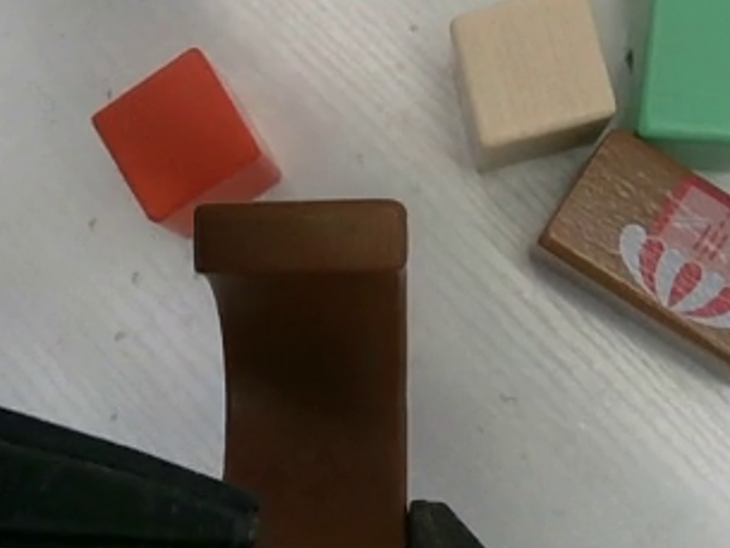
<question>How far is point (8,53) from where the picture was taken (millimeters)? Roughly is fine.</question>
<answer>246 millimeters</answer>
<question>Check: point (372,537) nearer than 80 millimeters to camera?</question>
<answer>no</answer>
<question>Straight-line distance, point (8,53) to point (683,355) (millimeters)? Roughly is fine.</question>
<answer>185 millimeters</answer>
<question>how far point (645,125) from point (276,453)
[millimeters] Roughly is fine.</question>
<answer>106 millimeters</answer>
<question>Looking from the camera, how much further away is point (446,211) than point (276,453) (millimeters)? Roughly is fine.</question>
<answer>79 millimeters</answer>
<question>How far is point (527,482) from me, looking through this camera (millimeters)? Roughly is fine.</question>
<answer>225 millimeters</answer>
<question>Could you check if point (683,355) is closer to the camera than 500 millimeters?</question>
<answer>yes</answer>
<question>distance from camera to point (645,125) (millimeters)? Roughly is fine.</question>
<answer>202 millimeters</answer>
